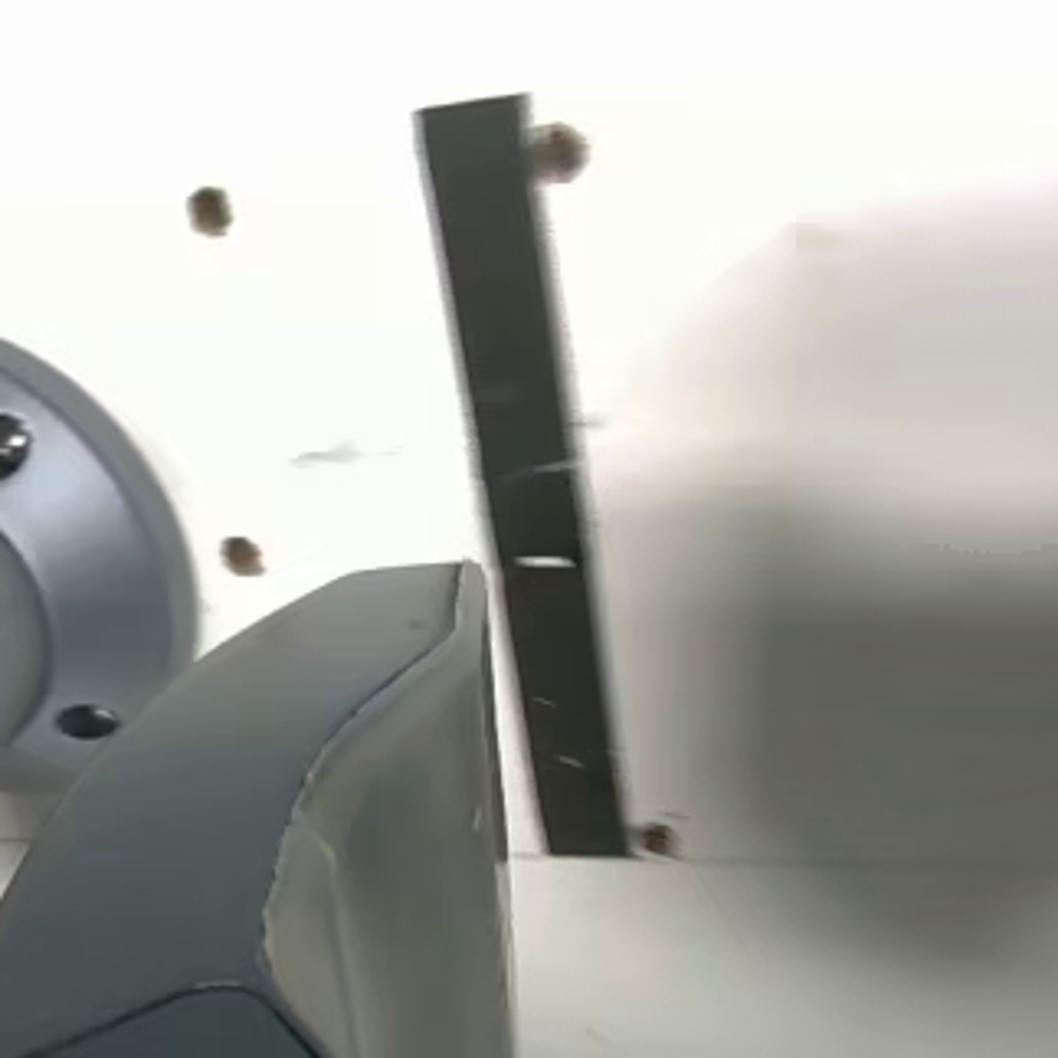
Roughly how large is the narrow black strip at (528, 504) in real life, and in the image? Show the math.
Real size ≈ 14.8 cm
Edges: (470, 104), (579, 856)
Size in pixels = sqrt((579 - 470)^2 + (856 - 104)^2) = 760 px
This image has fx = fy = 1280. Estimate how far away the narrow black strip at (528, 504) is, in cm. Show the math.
Distance from the camera = focal length * real size / size in pixels = 1280 * 14.8 / 760 = 24.9 cm
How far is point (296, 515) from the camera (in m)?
0.252
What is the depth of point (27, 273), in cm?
24.2
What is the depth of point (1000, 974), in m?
0.263
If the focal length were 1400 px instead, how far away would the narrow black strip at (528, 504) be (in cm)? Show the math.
Distance from the camera = focal length * real size / size in pixels = 1400 * 14.8 / 760 = 27.3 cm
